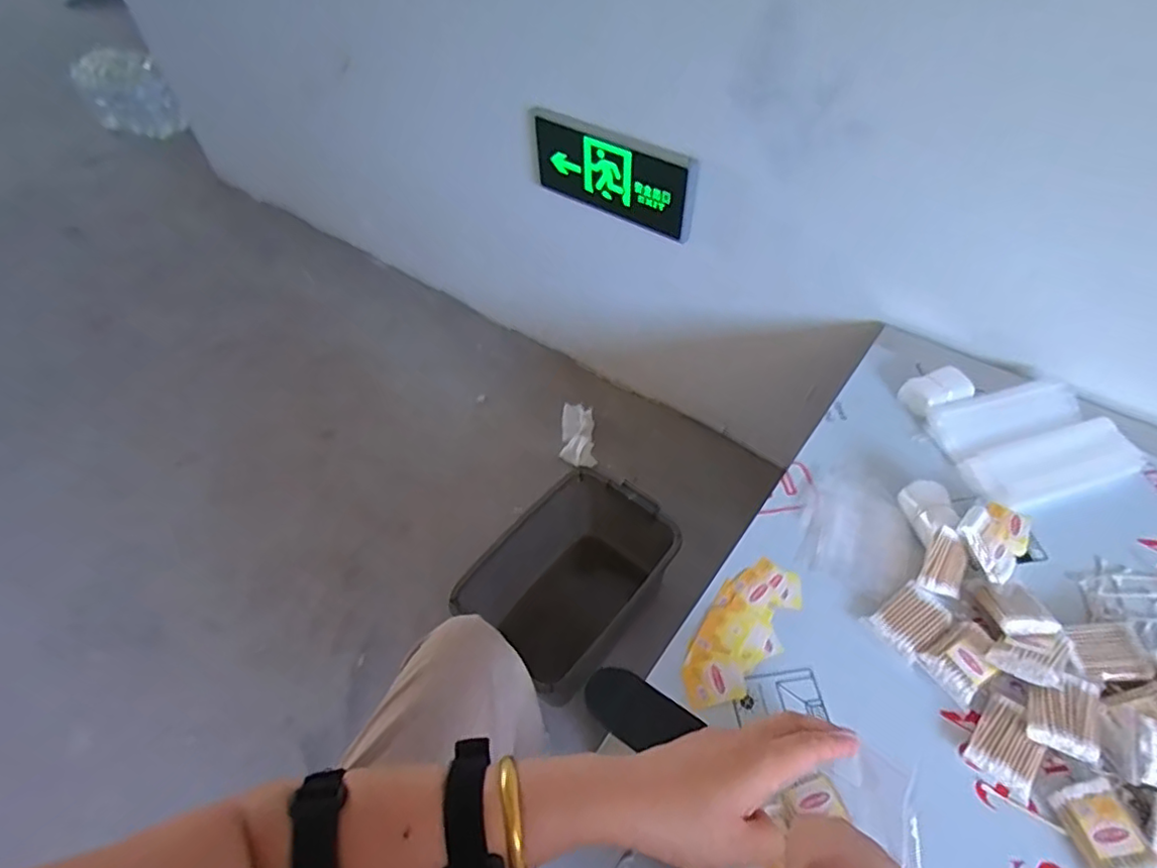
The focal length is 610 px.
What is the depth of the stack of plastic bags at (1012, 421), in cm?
80.1
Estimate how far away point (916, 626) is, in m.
0.65
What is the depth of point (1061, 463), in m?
0.76
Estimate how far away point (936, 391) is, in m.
0.83
